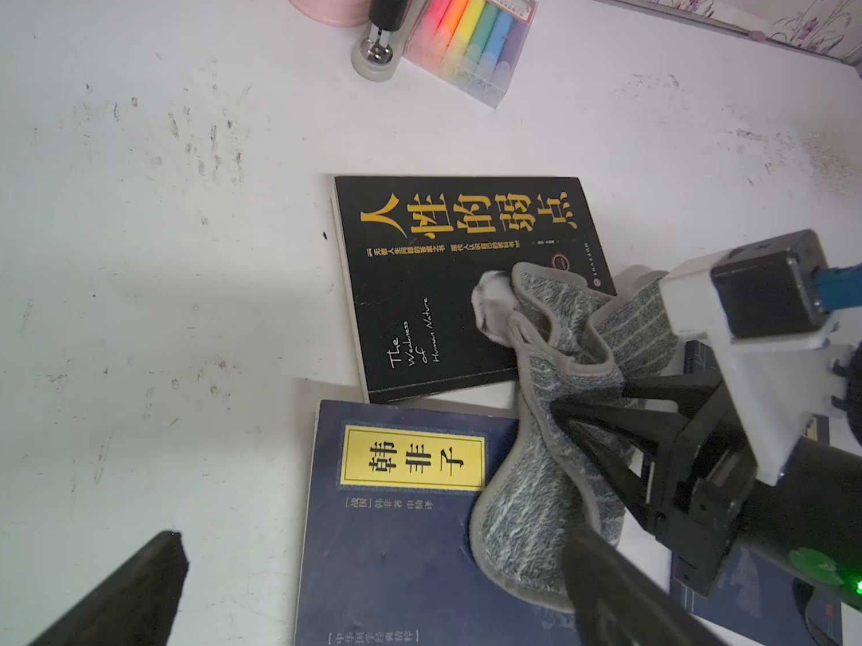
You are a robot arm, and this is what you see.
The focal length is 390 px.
- how do i move the hand so it points straight at the stapler at (x=383, y=26), left/right and up/down
In inches, please. Round it. Reply in plain English.
- About 0 inches right and 6 inches up.
- sideways move needed to align with the grey cloth at (x=523, y=526) in inches? Round it. Reply in plain English.
- Estimate: 4 inches right.
- Along the approach direction, how far is the grey cloth at (x=523, y=526) past the fingertips in inches? Round it. Reply in plain English.
- Close to 4 inches.
- How much reach is still needed along the approach axis to get level with the stapler at (x=383, y=26) in inches? Round it. Reply in plain English.
- About 12 inches.
